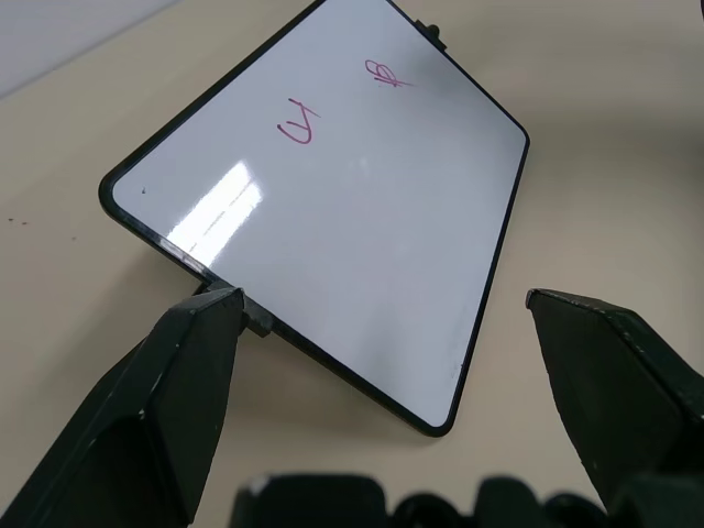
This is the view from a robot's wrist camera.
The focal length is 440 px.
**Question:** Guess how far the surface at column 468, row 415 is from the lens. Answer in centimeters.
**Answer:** The surface at column 468, row 415 sits about 22.4 cm away.

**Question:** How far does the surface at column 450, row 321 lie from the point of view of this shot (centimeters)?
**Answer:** Depth: 24.9 cm.

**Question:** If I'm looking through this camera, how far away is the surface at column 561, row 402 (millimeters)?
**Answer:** That's 87 mm.

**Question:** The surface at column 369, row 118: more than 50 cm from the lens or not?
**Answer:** No

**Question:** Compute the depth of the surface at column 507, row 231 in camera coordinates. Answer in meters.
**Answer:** The surface at column 507, row 231 sits about 0.308 m away.

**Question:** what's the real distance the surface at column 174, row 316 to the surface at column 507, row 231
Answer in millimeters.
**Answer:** 274 mm or so.

